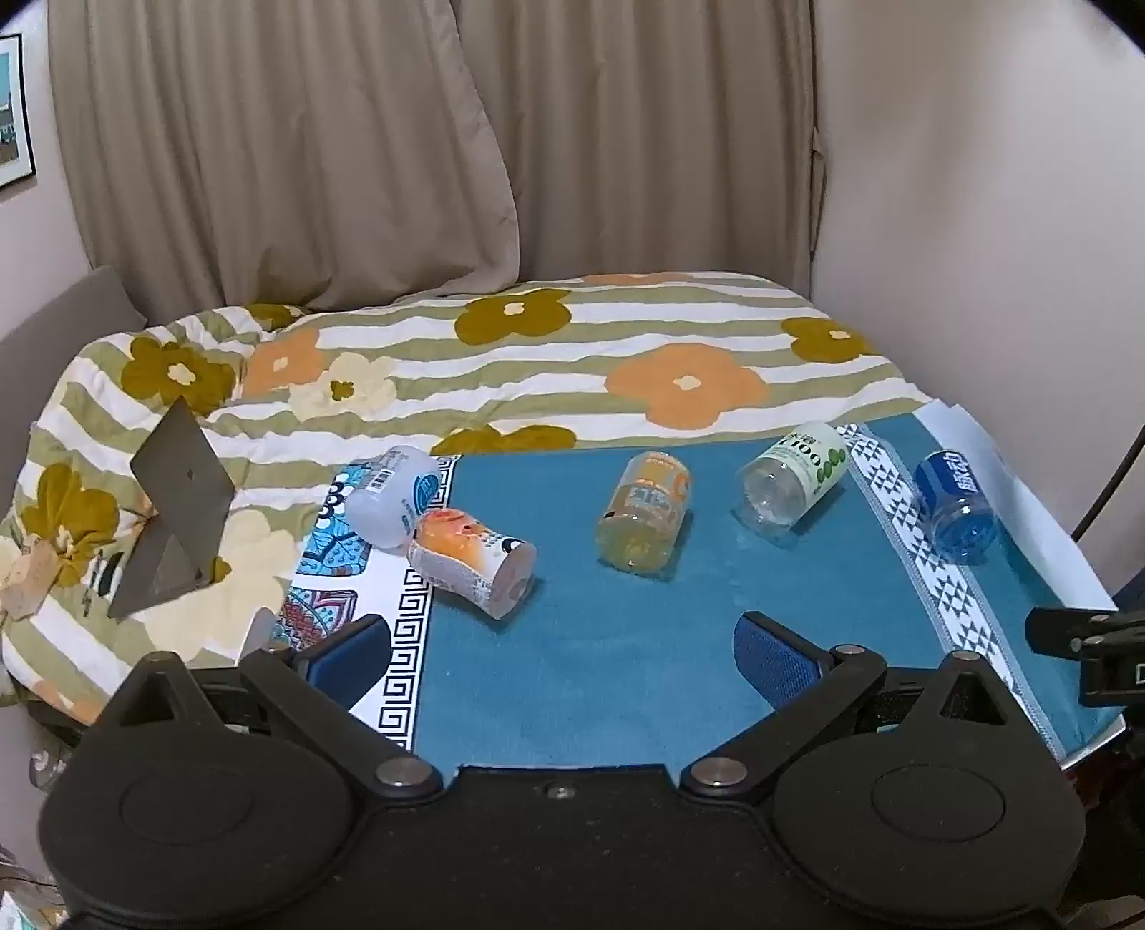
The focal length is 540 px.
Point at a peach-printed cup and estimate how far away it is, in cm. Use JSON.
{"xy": [471, 562], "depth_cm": 35.9}
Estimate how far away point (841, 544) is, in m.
0.410
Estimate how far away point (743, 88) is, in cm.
110.9
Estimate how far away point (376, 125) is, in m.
1.067
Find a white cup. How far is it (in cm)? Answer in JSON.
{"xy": [392, 494], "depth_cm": 41.6}
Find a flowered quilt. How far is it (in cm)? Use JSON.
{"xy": [572, 357], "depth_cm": 103.1}
